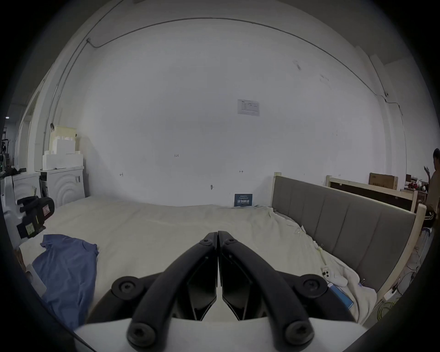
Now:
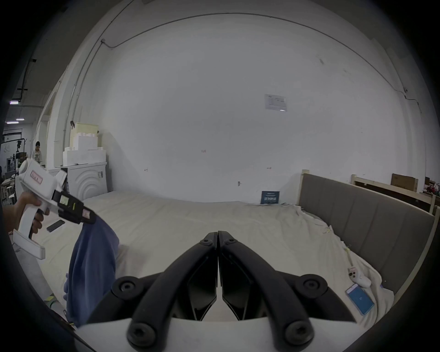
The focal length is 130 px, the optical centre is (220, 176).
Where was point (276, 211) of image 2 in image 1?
[248, 213]
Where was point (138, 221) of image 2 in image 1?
[113, 226]
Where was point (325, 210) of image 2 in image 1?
[296, 211]
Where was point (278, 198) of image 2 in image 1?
[251, 201]
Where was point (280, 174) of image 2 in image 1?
[252, 177]
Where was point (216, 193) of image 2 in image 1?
[190, 197]
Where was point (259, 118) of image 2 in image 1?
[232, 123]
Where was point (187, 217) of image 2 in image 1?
[160, 221]
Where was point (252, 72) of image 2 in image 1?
[227, 77]
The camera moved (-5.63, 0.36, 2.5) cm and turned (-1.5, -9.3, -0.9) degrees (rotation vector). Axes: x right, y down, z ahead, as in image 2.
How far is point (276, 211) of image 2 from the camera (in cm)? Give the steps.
In image 1: (248, 213)
Lens distortion: too large to triangulate
Depth ≈ 92.6 cm
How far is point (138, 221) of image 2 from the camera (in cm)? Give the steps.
In image 1: (113, 226)
Lens distortion: too large to triangulate
Depth ≈ 67.3 cm
